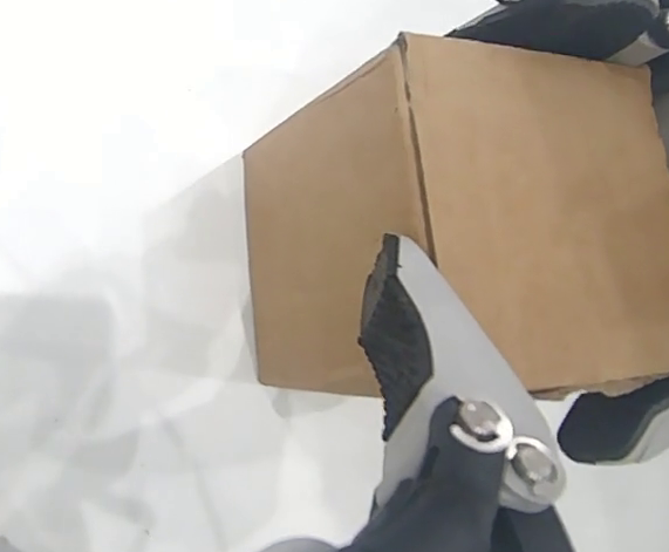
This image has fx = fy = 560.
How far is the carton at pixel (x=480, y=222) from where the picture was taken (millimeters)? 143 mm
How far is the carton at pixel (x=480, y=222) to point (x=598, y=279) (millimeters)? 35 mm
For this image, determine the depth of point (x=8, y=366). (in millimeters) 145 mm
